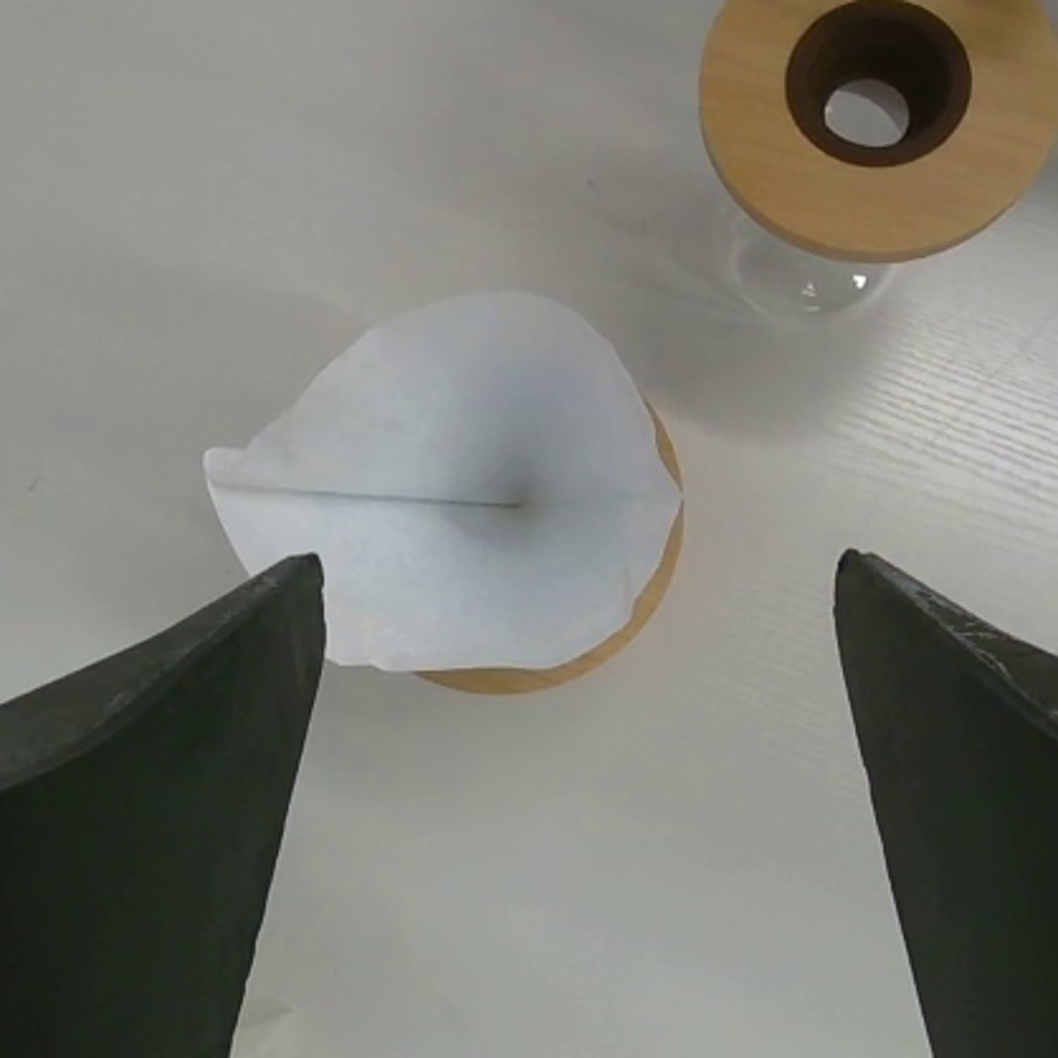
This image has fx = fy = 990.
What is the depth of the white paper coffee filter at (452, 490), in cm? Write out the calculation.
Actual size ≈ 9.5 cm
Endpoints: (346, 351), (579, 654)
Size in the image = √((579 - 346)² + (654 - 351)²) = 382 px
Distance = focal length · actual size / size in the image = 990 · 9.5 / 382 = 24.6 cm
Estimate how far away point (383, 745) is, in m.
0.456
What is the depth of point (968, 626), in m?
0.112
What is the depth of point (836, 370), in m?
0.464
